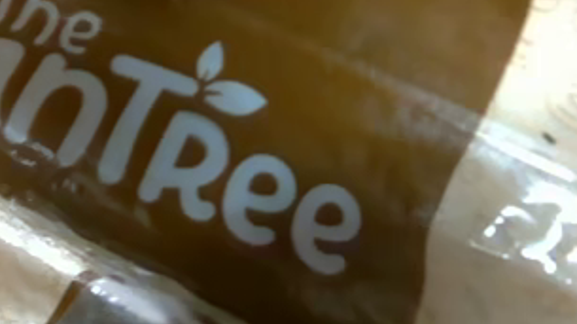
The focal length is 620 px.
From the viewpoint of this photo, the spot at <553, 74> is 73 mm away.
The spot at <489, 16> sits 72 mm from the camera.
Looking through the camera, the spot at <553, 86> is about 73 mm away.
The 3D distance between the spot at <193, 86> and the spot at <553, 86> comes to 42 mm.
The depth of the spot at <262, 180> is 68 mm.
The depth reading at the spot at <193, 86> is 66 mm.
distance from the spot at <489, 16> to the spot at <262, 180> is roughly 32 mm
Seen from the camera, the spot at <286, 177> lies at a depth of 68 mm.
